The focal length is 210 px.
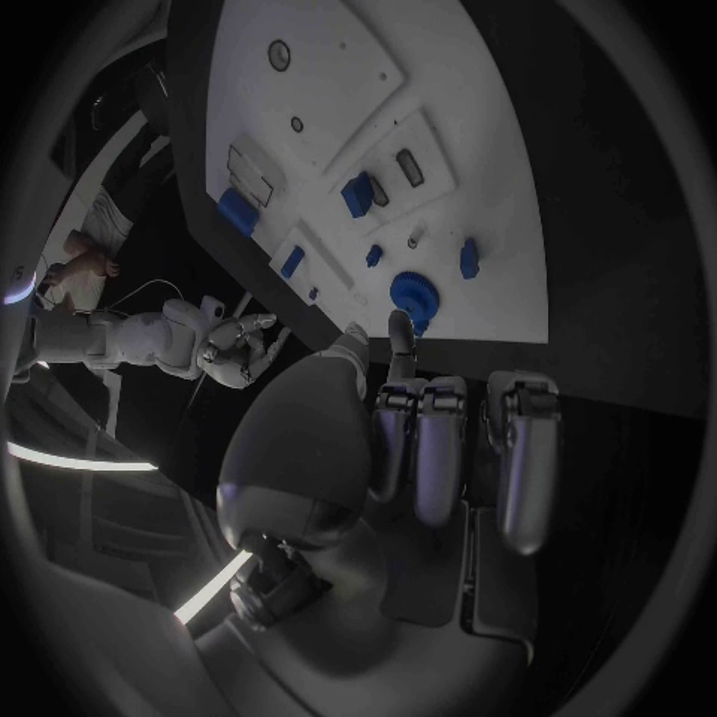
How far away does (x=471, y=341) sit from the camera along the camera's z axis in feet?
0.79

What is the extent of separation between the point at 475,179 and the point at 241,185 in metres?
0.26

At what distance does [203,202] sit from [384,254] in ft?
1.32

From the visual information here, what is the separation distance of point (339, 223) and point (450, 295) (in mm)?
135

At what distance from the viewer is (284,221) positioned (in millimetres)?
242

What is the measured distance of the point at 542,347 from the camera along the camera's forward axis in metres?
0.17

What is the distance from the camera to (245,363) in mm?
322

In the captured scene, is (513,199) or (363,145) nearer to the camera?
(513,199)

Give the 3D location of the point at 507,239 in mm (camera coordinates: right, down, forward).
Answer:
(111, -74, 122)

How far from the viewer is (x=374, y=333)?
36.7cm

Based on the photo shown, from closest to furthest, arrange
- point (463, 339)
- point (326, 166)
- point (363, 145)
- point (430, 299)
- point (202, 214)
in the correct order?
point (363, 145) → point (326, 166) → point (430, 299) → point (463, 339) → point (202, 214)

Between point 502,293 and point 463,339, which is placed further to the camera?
point 463,339

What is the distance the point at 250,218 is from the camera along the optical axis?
0.782 ft

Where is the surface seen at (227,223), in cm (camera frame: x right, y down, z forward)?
(-27.1, -22.0, 32.2)

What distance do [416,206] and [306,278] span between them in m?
0.21

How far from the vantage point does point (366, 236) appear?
0.659 ft

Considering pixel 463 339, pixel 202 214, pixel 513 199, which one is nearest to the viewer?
pixel 513 199

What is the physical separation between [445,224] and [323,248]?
158 millimetres

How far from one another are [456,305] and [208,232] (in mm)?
579

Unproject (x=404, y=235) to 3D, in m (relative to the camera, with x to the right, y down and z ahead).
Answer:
(0.039, -0.094, 0.176)

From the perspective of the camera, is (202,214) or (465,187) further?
(202,214)

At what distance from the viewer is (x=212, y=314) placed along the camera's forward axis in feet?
0.96

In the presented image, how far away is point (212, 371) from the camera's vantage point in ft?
0.96
